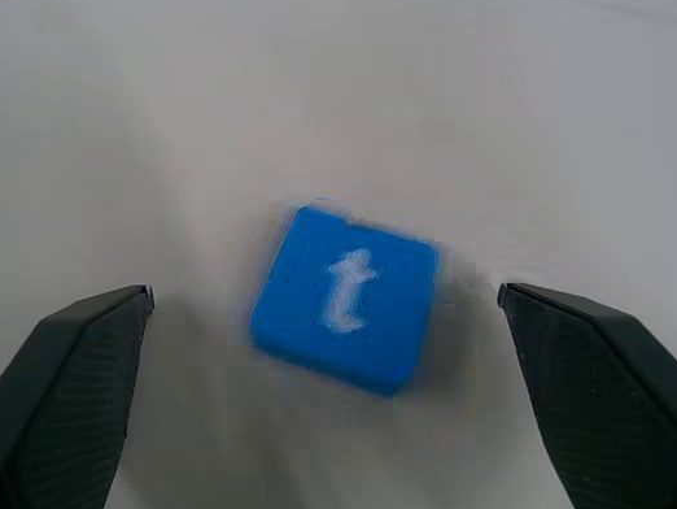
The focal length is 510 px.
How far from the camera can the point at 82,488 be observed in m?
0.066

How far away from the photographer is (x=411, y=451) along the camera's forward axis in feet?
0.311

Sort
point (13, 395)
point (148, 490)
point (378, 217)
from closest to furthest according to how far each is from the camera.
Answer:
point (13, 395) < point (148, 490) < point (378, 217)

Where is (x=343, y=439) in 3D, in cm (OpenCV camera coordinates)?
(0.1, 3.4, 9.5)

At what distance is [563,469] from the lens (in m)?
0.080

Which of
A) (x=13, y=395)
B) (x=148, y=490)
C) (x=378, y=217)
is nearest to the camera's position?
(x=13, y=395)

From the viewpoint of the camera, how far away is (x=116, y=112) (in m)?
0.126

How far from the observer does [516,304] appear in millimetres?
93

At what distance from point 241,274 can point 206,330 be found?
0.014m

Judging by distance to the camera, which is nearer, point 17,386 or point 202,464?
point 17,386

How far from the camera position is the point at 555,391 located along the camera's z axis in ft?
0.270

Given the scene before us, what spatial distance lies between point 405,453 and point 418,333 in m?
0.022

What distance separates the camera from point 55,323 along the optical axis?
0.070 meters

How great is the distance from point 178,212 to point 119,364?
0.043 metres

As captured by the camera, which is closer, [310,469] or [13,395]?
[13,395]

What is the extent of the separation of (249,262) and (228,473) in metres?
0.042

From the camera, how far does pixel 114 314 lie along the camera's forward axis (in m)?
0.079

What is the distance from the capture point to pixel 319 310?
0.094 meters

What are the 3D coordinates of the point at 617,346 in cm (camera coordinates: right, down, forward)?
(3.7, 1.2, 7.0)

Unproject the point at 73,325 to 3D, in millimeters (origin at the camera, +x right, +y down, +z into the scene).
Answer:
(-37, 10, 69)

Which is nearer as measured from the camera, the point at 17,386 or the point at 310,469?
the point at 17,386

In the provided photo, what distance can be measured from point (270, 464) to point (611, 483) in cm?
5.4
